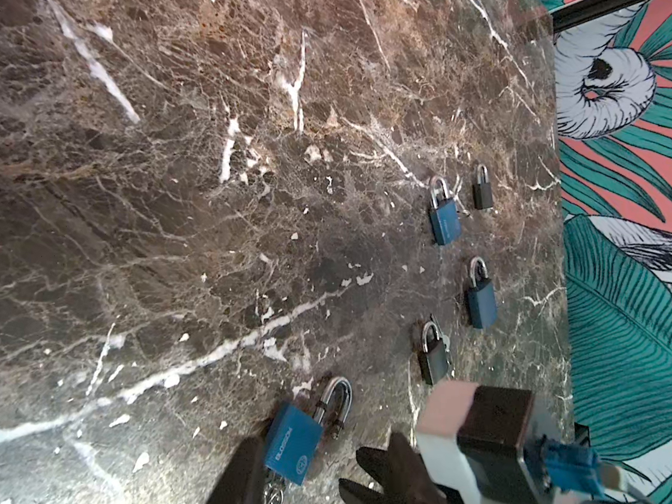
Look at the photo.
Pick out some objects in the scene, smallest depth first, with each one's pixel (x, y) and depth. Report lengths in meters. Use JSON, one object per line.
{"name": "blue padlock", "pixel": [446, 227], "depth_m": 0.395}
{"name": "blue padlock", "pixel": [481, 303], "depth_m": 0.436}
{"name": "black padlock", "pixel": [482, 190], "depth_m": 0.468}

